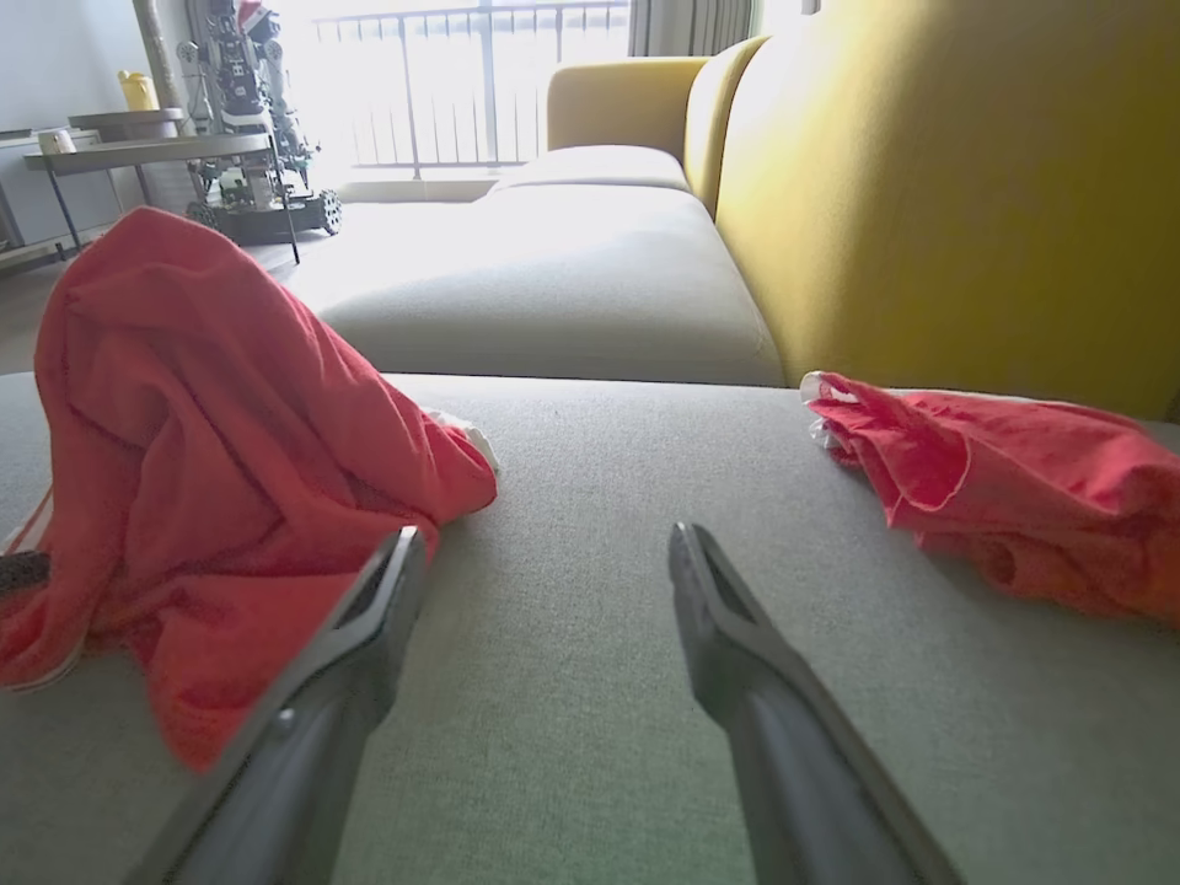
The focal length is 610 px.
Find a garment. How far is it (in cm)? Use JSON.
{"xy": [216, 467], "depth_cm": 20.6}
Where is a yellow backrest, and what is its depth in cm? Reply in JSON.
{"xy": [979, 183], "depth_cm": 46.4}
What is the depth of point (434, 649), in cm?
23.1
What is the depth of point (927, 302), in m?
0.52
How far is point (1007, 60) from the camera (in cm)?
42.5
